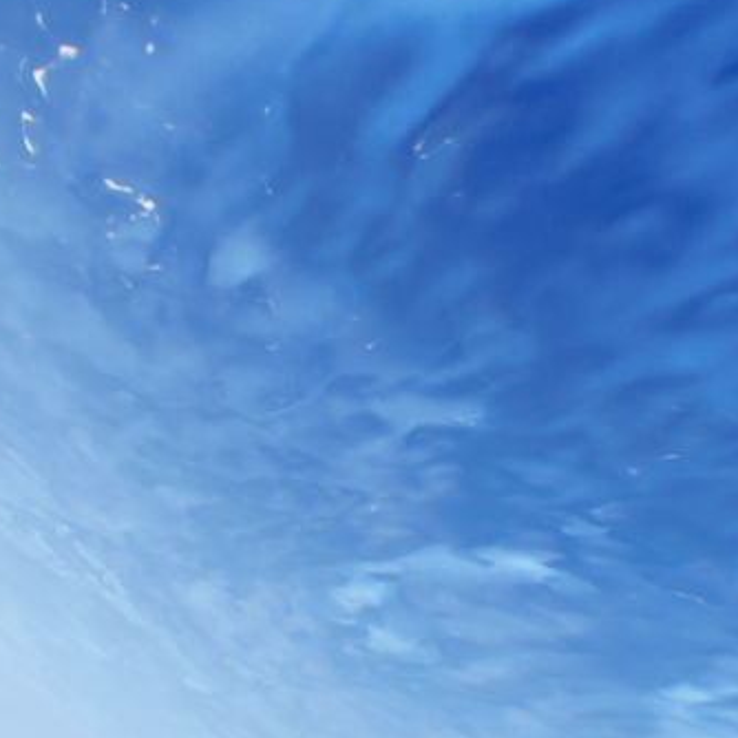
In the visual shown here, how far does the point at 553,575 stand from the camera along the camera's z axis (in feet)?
45.2

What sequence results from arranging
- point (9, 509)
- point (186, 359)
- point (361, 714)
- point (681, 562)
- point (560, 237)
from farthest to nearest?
point (9, 509) → point (361, 714) → point (186, 359) → point (681, 562) → point (560, 237)

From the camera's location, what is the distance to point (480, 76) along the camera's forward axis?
8.28 metres

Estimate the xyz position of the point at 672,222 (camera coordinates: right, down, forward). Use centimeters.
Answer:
(331, -159, 852)

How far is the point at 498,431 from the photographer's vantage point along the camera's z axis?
11.8 metres

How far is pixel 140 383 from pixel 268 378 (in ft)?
12.5

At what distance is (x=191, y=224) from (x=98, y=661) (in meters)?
33.5

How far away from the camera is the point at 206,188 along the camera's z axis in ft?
35.7

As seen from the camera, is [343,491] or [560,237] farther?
[343,491]

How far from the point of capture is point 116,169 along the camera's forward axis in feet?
37.4

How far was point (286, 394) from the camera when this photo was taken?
44.2 ft

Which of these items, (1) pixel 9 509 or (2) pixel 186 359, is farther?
(1) pixel 9 509

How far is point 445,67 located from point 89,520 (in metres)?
19.4

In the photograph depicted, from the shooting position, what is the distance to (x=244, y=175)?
34.3 ft

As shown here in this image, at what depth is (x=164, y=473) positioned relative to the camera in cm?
1787

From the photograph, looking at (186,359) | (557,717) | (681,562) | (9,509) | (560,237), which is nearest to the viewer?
(560,237)

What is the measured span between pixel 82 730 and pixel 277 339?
201 feet

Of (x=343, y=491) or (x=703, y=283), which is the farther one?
(x=343, y=491)

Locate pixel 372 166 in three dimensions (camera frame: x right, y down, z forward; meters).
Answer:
(-0.02, -2.59, 9.54)

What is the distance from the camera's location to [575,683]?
53.0 ft

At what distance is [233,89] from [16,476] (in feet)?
59.8

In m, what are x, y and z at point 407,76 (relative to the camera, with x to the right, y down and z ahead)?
(0.38, -3.33, 8.58)

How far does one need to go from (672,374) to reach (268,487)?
30.3 feet
